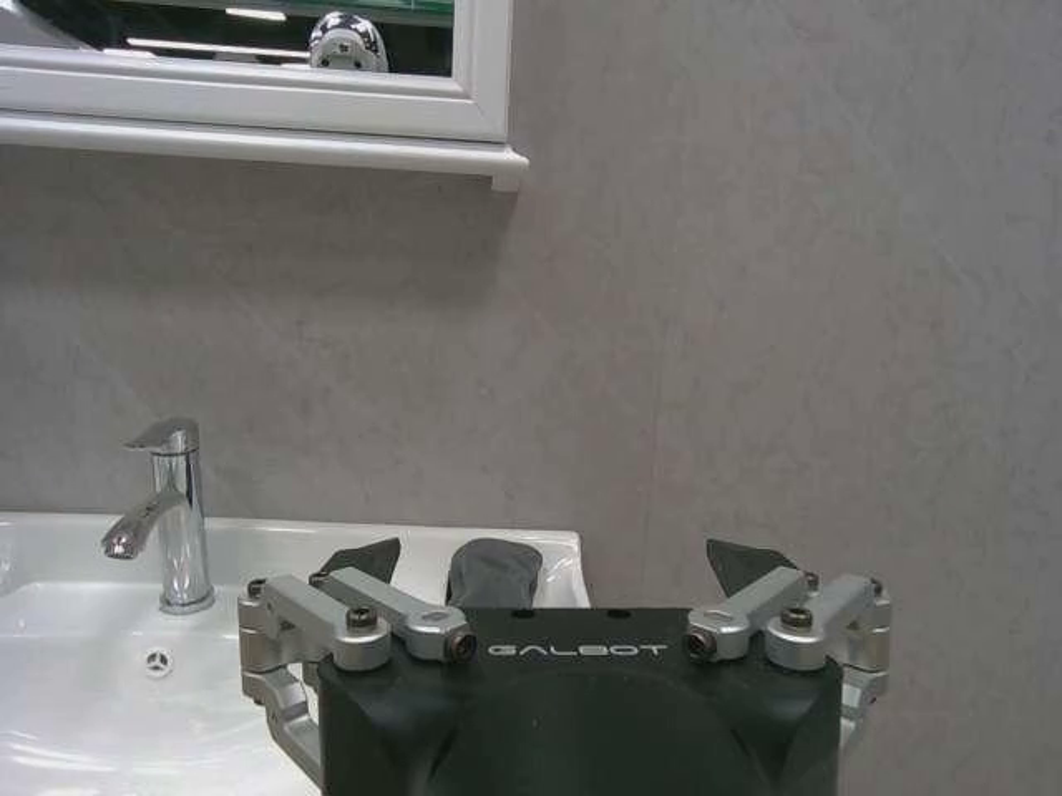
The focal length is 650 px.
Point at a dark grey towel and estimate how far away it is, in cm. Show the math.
Pixel: (490, 574)
Edge pixels: (448, 573), (540, 573)
Apparent size = 540 − 448 = 92 px
Actual size ≈ 9.1 cm
Depth = focal length × actual size ÷ apparent size = 650 × 9.1 ÷ 92 = 64.3 cm
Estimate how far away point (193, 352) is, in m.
0.673
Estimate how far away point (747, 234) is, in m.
0.683
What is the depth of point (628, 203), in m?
0.671
